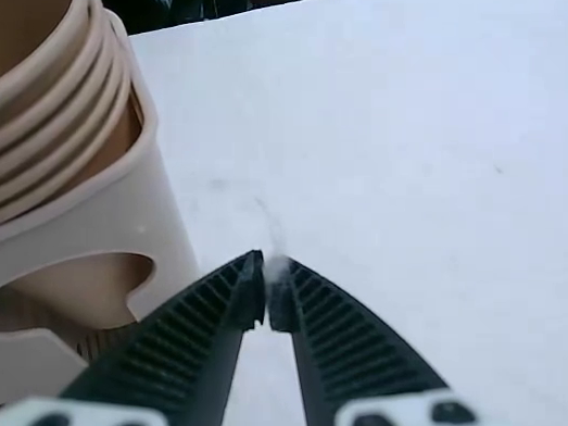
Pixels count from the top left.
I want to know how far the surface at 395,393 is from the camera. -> 0.082 metres
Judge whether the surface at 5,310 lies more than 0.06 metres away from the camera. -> Yes
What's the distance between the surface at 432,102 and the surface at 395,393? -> 0.285 metres
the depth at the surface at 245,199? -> 0.296 metres
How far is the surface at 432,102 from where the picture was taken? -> 0.334 metres
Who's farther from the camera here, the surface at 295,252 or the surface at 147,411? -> The surface at 295,252
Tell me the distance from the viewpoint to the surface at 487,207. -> 0.284 metres
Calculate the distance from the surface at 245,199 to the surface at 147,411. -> 0.223 metres
